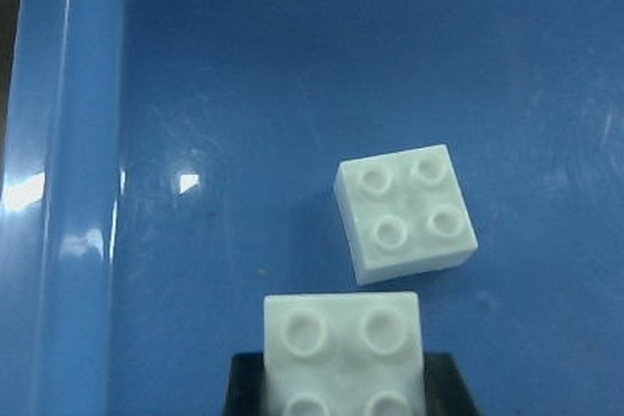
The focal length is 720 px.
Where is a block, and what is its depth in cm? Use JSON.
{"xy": [400, 201], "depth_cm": 20.1}
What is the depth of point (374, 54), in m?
0.243
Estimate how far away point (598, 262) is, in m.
0.216
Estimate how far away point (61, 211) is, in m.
0.194
